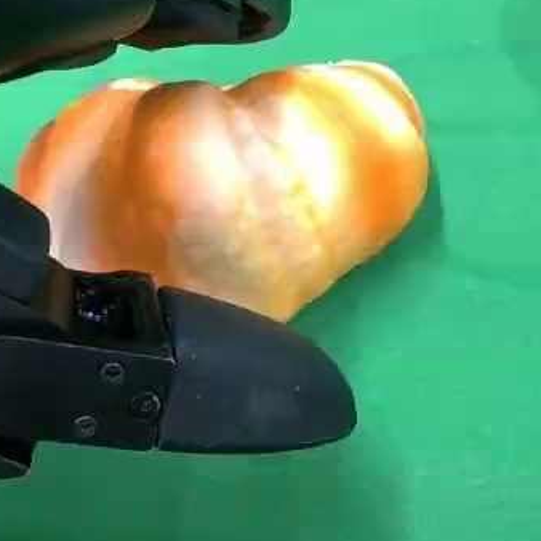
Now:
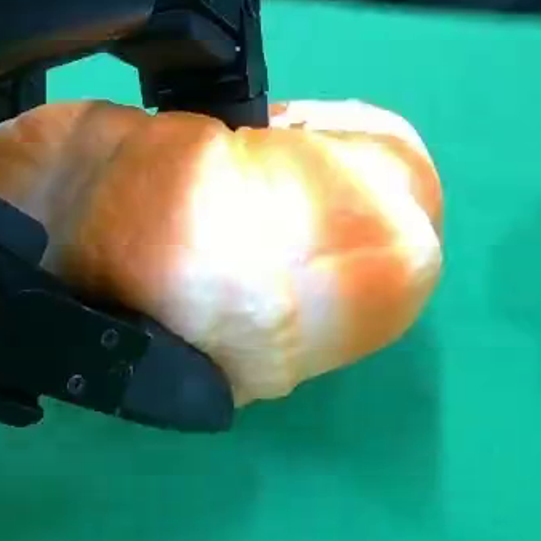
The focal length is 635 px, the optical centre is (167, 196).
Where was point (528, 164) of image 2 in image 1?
out of view
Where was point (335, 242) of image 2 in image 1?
moved
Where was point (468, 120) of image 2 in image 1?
out of view
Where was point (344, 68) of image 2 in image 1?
out of view
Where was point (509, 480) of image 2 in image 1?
out of view
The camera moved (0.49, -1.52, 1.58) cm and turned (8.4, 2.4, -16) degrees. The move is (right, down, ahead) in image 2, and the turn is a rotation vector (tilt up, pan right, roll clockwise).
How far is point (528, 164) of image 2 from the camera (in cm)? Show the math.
In image 1: out of view, so can't triangulate
Depth by eye: about 27.4 cm
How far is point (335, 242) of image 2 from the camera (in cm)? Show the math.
In image 1: it moved, so can't triangulate
Depth by eye: about 12.1 cm
